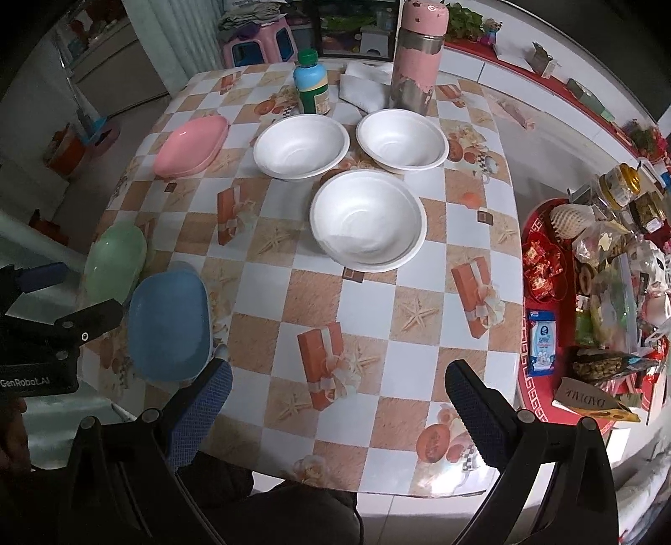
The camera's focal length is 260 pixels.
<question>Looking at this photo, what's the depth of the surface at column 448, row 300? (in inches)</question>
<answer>11.3 inches.</answer>
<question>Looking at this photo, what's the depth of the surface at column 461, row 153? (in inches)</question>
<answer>13.3 inches.</answer>
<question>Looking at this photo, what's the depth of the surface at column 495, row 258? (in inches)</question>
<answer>11.5 inches.</answer>
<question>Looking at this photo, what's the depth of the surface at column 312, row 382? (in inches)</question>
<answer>10.7 inches.</answer>
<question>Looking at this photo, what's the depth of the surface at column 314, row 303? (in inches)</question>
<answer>11.6 inches.</answer>
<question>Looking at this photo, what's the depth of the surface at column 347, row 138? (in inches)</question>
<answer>11.8 inches.</answer>
